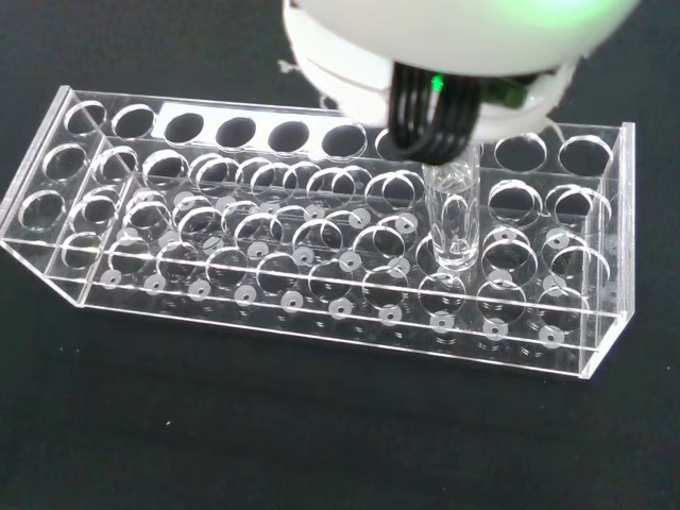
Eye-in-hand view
Can you tell how far pixel column 626, row 409 is from the camera? Answer: I'd say 26.9 centimeters.
Is pixel column 267, row 485 less than 50 centimeters out from the lens? Answer: yes
Between pixel column 193, row 85 and pixel column 179, row 360, what's the distance? Answer: Around 16.9 centimeters, point to point.
Distance from camera: which is greater, pixel column 193, row 85 or pixel column 464, row 357? Answer: Pixel column 193, row 85 is the more distant one.
Range to pixel column 342, row 418? Answer: Roughly 28.1 centimeters.
What is the distance between the camera and pixel column 329, row 443? Answer: Pixel column 329, row 443 sits about 27.7 centimeters away.
I need to know if pixel column 179, row 360 is closer than 10 centimeters to the camera. Answer: no
